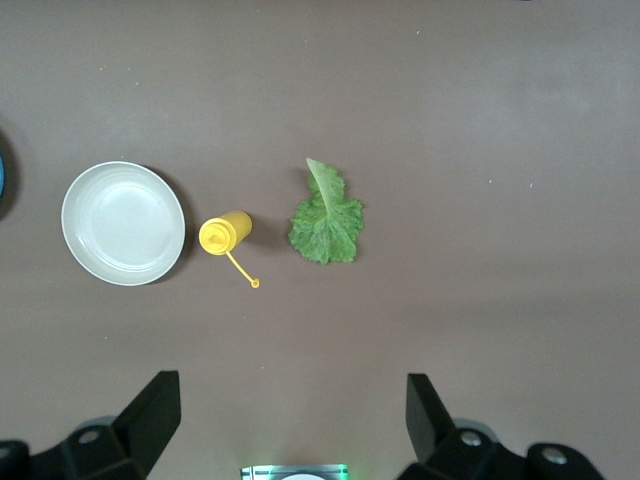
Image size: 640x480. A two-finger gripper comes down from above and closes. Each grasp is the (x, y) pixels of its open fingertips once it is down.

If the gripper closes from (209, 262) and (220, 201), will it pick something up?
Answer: Yes

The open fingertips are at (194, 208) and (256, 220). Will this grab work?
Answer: No

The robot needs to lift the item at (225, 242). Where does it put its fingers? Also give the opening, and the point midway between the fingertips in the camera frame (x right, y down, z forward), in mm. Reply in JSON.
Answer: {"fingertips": [[208, 212], [237, 258]], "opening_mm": 71, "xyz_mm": [-131, -8, 511]}

